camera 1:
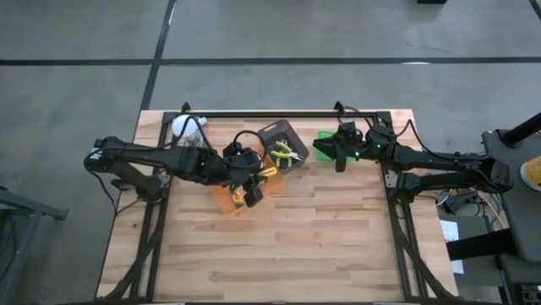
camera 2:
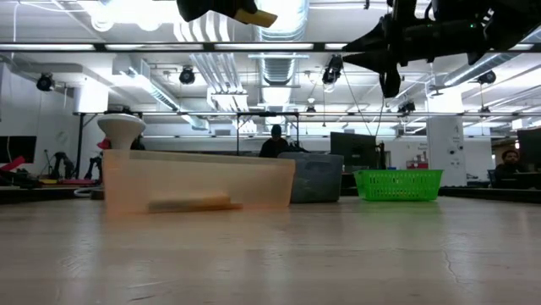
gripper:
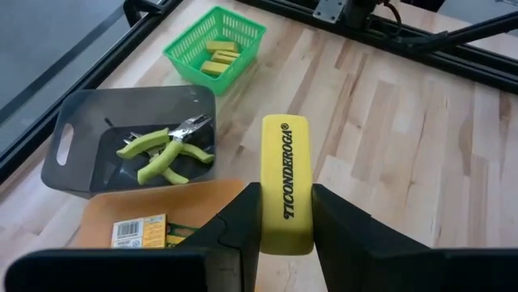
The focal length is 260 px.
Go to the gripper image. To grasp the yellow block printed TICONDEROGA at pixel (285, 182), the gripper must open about 0.019m.
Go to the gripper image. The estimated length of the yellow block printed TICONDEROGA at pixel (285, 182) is 0.058m.
